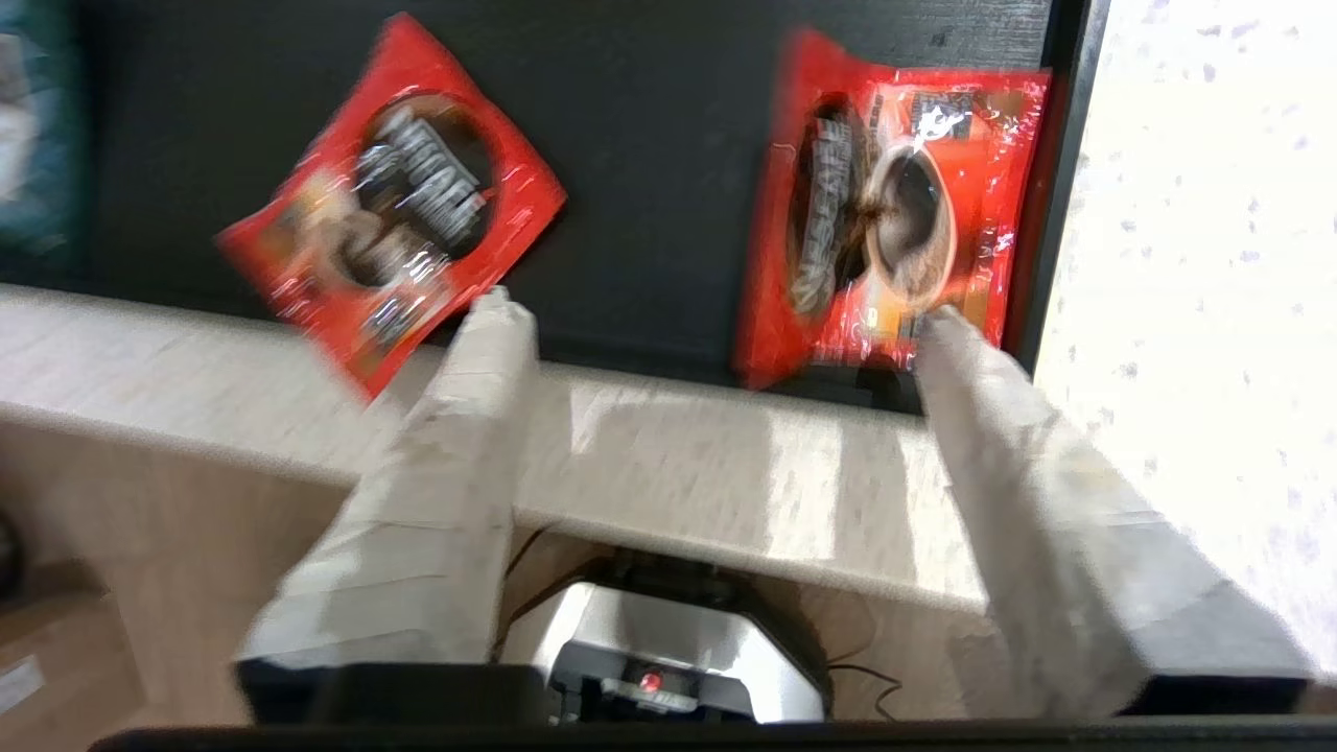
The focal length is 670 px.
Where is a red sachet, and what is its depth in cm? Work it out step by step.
Pixel: (420, 196)
Opposite edges: (289, 321), (488, 101)
Apparent size = √((488 − 289)² + (321 − 101)²) = 297 px
Physical size ≈ 7.9 cm
Depth = focal length × physical size / apparent size = 670 × 7.9 / 297 = 17.8 cm
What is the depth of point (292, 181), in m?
0.182
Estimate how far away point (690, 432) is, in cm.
17.6
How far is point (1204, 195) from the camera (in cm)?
13.6
